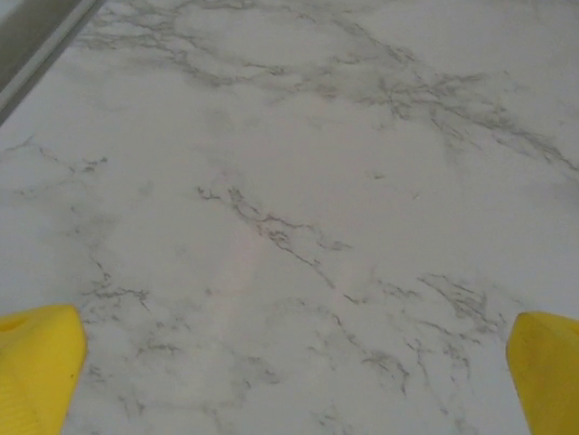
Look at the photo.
Prompt: Estimate the camera's range to the rail at column 36, row 39. (in meters)
Response: 0.327 m

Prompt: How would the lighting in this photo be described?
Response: Dim and fairly even

Prompt: Give the depth of the spot at pixel column 540, row 244 relative to the camera. (in meters)
Response: 0.243 m

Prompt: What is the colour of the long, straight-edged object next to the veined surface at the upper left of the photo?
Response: Grey

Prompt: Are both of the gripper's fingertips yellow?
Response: Yes, both of the gripper's fingertips are yellow.

